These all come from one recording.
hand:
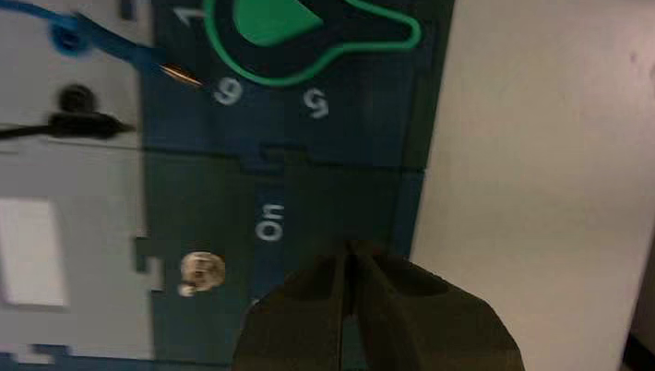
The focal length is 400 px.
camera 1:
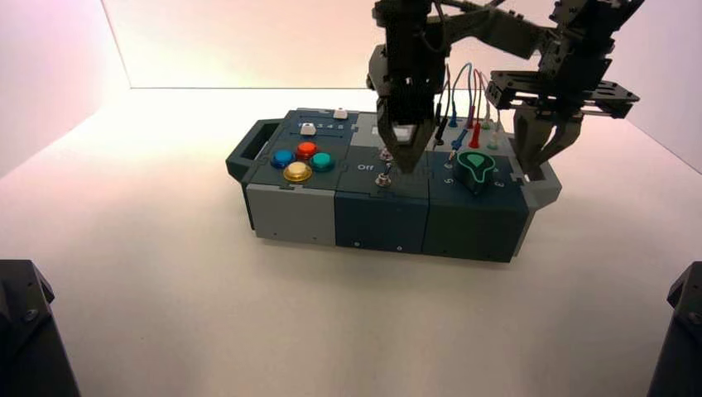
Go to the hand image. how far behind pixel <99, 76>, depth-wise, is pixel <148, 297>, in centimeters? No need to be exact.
3 centimeters
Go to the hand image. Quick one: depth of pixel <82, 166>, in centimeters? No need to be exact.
15 centimeters
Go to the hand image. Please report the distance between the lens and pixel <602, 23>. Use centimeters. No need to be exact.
23 centimeters
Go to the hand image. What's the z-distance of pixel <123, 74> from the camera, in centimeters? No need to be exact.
14 centimeters
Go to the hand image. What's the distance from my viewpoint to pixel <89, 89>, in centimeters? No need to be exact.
14 centimeters
